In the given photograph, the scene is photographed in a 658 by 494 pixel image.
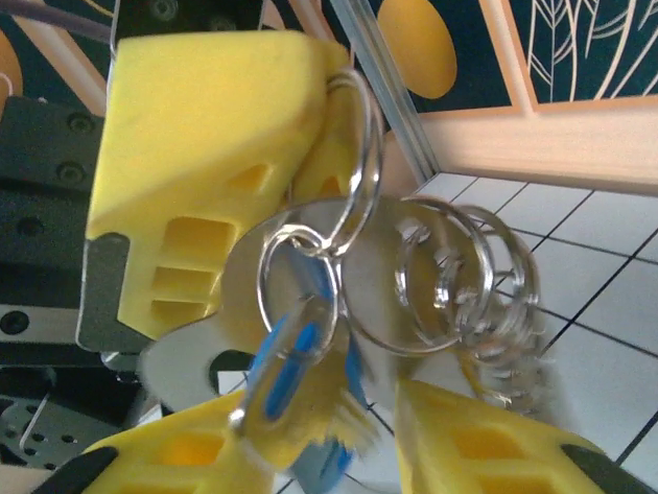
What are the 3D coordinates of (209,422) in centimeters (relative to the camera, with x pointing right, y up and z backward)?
(-2.1, -3.1, -7.2)

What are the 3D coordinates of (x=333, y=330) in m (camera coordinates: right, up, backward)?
(0.001, -0.015, -0.073)

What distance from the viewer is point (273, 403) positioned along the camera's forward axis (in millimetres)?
68

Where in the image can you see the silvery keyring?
(442, 285)

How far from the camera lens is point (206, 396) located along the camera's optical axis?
101 millimetres

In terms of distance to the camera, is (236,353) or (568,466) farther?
(236,353)

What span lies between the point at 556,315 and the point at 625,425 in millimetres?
125

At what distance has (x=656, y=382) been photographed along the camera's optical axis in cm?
32.3

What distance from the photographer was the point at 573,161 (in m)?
0.56

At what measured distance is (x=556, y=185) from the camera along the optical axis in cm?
59.6

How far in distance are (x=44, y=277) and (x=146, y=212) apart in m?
0.07

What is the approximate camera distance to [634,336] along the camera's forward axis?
35.9cm

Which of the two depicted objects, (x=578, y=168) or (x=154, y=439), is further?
(x=578, y=168)

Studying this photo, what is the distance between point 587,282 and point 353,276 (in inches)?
17.71

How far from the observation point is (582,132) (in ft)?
1.71

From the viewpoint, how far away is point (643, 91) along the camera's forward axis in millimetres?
436

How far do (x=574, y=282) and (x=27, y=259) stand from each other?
478 millimetres

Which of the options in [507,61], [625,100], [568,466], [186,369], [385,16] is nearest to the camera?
[568,466]
